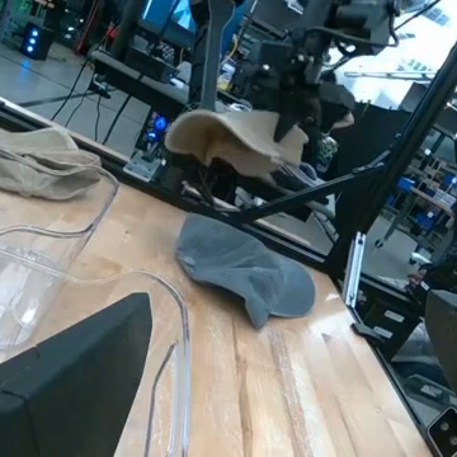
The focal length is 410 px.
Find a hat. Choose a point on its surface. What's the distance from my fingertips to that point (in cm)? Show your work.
Where the fingertips would meet: at (284, 305), depth ≈ 11.0 cm
Hat: at (226, 260), depth ≈ 56.7 cm
Forward = object depth - fingertip depth = 56.7 - 11.0 = 45.7 cm
Right of the fingertips ≈ -3.7 cm
Down from the fingertips ≈ 1.9 cm
Distance = √(forward² + right² + down²) = √(45.7² + (-3.7)² + 1.9²) = 45.9 cm
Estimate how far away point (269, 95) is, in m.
0.603
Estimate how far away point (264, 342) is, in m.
0.482
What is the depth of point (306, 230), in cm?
91.7
